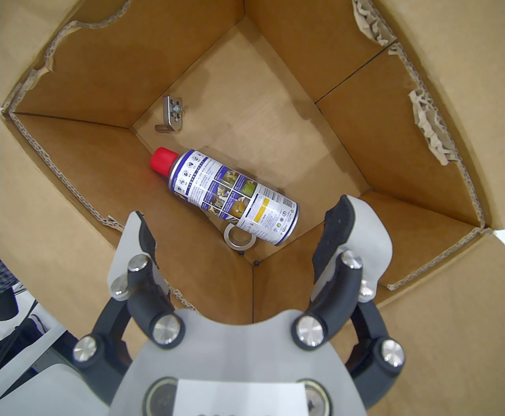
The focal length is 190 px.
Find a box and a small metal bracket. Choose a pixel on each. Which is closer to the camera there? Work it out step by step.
Box: at (355, 117), depth ~ 18.7 cm
Small metal bracket: at (172, 114), depth ~ 24.0 cm
Compare the depths: 18.7 < 24.0
Closer: box
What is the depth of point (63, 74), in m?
0.13
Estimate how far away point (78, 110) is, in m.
0.17
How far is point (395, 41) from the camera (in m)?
0.10
